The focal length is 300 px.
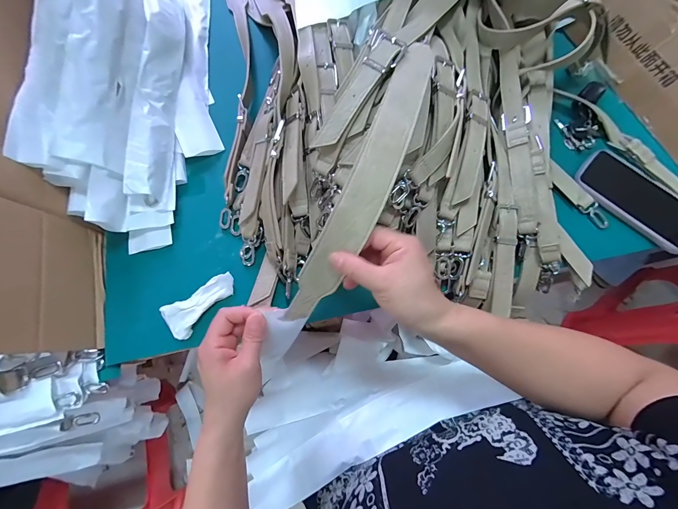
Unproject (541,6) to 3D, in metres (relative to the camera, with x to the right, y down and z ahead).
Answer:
(0.299, -0.366, 0.448)

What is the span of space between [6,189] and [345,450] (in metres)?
0.504

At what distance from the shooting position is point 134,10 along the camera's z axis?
0.454 metres

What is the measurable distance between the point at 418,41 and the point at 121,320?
519 mm

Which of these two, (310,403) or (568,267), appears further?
(310,403)

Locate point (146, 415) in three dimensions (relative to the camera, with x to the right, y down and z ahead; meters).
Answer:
(-0.390, 0.327, 0.616)

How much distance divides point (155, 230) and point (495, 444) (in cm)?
46.0

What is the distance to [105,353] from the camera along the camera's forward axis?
15.08 inches

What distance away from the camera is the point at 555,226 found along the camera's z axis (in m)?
0.417

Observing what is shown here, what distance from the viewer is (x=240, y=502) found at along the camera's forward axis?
299mm

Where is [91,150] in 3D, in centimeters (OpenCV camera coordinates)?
(-31.1, -13.0, 38.2)

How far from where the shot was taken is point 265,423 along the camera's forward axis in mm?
497

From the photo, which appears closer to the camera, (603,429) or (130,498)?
(603,429)

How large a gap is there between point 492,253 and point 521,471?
0.852 feet

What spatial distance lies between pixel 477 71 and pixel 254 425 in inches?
25.90

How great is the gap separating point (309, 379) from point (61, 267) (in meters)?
0.368

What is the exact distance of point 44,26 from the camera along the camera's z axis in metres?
0.377

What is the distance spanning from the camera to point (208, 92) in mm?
515

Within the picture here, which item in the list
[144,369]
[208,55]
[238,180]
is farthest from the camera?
[144,369]

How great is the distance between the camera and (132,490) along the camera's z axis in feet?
3.410

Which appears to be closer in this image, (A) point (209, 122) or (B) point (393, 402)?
(B) point (393, 402)

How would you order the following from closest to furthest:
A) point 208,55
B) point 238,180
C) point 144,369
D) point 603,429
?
point 603,429 → point 238,180 → point 208,55 → point 144,369

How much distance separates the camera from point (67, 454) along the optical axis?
0.476 meters
